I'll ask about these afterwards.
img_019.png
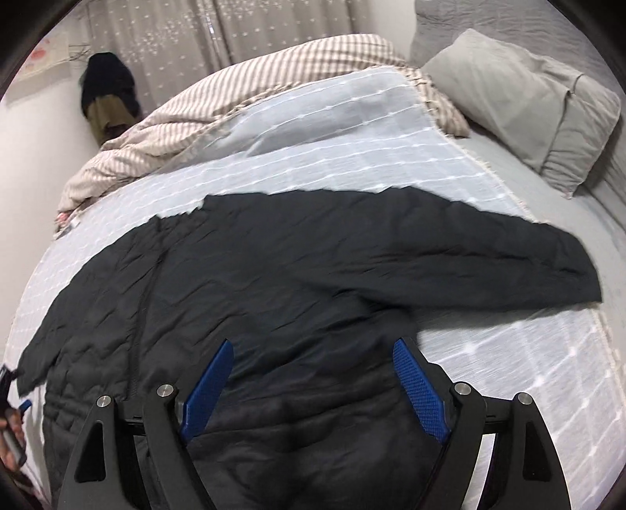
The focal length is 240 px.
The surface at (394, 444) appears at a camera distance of 13.1 cm.
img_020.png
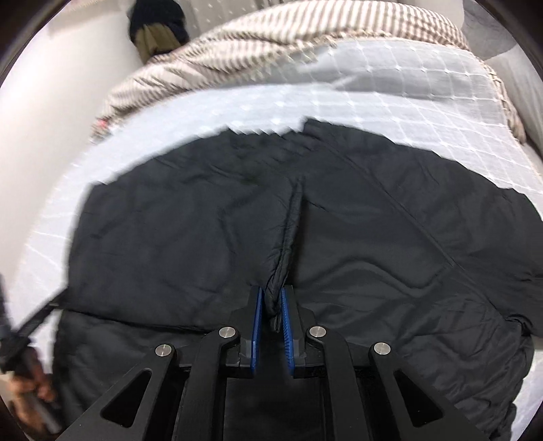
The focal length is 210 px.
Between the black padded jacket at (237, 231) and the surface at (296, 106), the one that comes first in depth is the black padded jacket at (237, 231).
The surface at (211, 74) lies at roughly 49.4 cm from the camera.
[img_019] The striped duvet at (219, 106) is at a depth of 52.2 cm.
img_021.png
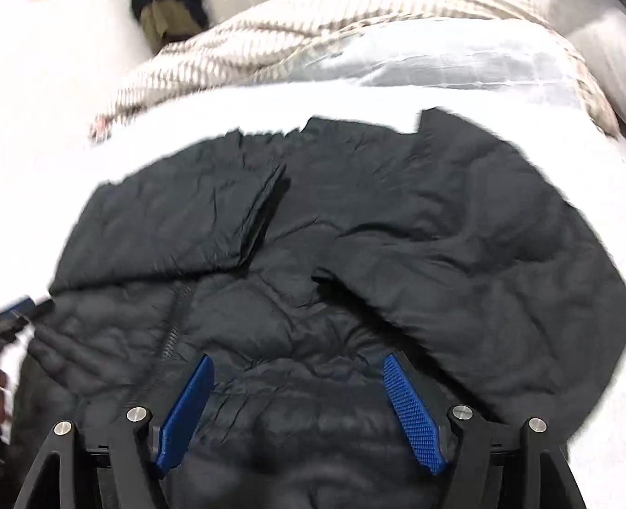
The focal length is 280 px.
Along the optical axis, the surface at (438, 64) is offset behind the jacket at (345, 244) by 22.0 cm.
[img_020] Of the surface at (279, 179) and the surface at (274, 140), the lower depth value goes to the surface at (279, 179).
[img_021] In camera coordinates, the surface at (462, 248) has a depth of 17.9 cm.
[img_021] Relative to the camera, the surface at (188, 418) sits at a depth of 7.1 cm.
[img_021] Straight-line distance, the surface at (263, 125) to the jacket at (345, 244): 31.9 cm.
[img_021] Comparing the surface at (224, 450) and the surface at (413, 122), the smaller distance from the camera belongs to the surface at (224, 450).
